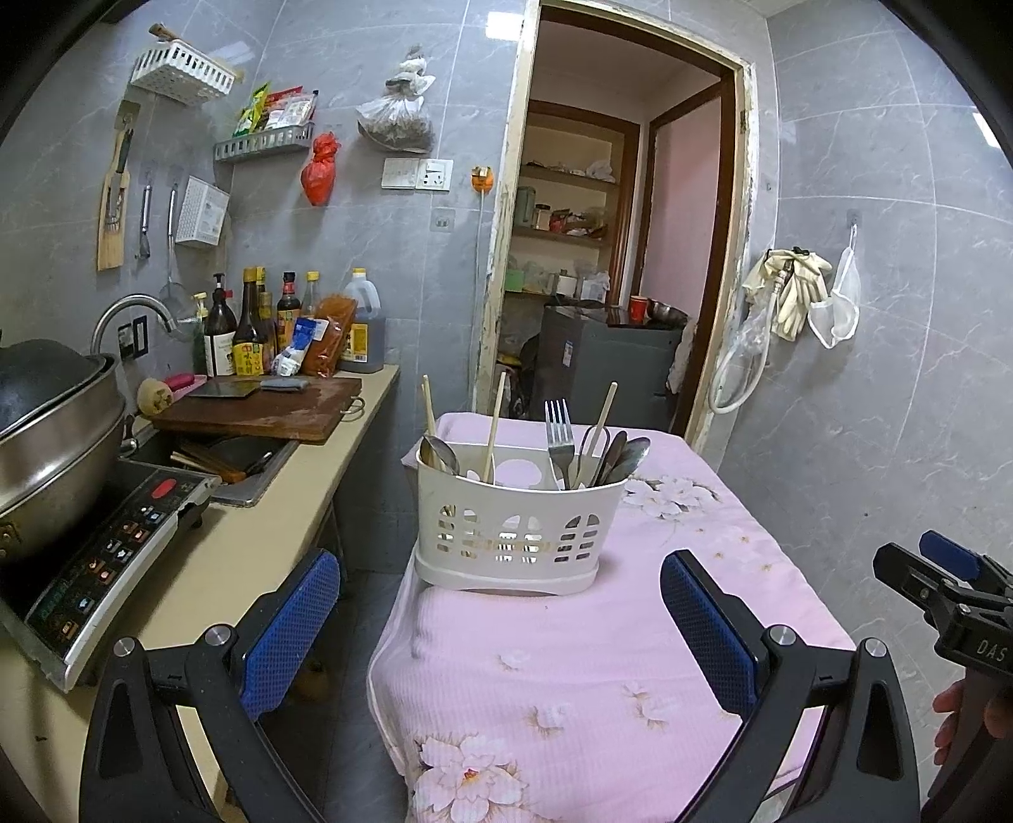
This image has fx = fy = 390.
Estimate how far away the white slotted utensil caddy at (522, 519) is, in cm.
35.3
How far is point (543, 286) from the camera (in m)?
2.112
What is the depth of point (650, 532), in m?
0.471
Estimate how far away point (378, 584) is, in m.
1.229
